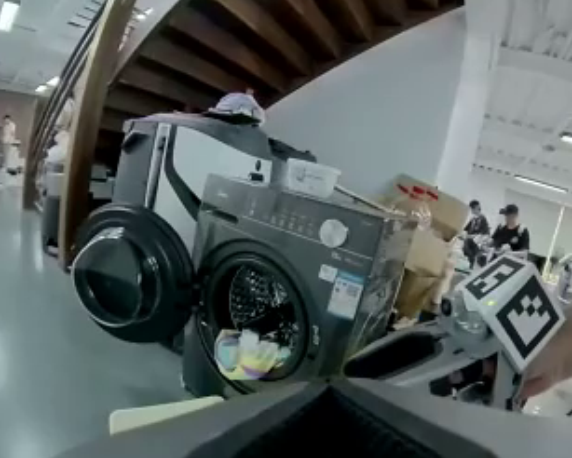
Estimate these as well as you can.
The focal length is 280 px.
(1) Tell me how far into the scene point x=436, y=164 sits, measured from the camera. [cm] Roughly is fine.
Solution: ~179 centimetres
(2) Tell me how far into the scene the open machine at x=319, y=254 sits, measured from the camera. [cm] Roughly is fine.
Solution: ~66 centimetres
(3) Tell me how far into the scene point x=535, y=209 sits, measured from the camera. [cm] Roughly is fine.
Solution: ~342 centimetres
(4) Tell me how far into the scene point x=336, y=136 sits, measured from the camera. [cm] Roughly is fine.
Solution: ~215 centimetres
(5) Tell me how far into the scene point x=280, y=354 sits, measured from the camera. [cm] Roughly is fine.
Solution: ~78 centimetres
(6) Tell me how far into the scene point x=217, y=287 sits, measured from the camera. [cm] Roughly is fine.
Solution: ~88 centimetres
